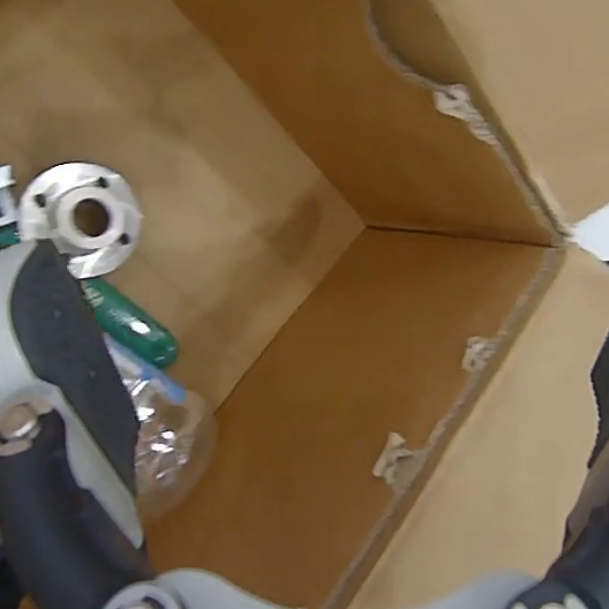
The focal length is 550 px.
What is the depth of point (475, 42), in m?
0.20
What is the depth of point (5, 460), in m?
0.07
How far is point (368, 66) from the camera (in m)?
0.22
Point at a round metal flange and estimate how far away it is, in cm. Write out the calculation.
Pixel: (76, 204)
Endpoints: (34, 179), (132, 250)
Size in pixels = √((132 - 34)² + (250 - 179)²) = 121 px
Physical size ≈ 5.2 cm
Distance = focal length × physical size / size in pixels = 550 × 5.2 / 121 = 23.6 cm
